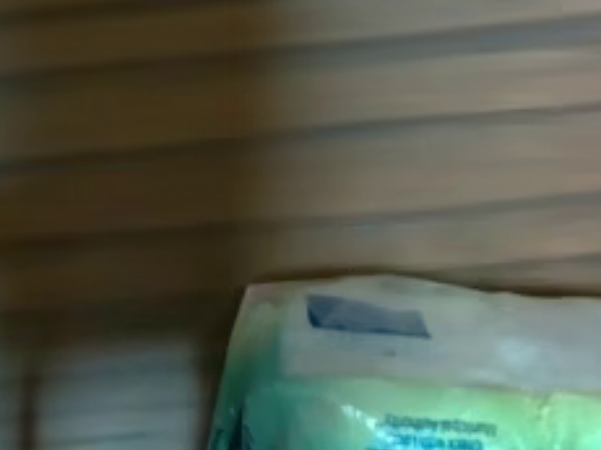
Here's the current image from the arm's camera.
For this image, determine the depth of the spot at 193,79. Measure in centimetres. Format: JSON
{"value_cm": 9}
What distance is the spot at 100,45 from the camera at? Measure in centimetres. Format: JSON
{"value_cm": 9}
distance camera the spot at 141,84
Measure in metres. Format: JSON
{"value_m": 0.09}
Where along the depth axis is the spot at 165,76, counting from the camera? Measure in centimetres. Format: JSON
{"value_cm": 9}
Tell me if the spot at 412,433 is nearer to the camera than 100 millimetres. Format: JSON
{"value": true}
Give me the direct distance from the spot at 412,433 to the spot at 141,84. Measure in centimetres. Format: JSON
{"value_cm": 4}
